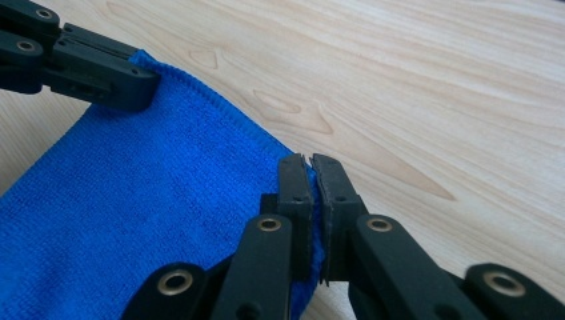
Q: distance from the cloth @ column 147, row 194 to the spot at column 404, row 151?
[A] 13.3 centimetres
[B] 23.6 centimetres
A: A
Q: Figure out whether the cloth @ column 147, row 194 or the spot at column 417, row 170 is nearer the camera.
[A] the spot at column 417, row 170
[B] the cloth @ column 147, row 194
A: B
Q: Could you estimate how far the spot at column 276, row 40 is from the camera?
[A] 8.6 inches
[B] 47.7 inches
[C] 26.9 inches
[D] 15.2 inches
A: A
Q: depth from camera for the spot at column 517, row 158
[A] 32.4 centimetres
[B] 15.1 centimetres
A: B
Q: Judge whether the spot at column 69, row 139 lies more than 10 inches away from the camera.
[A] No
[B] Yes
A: A
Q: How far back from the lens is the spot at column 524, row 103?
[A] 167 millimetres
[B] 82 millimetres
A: A
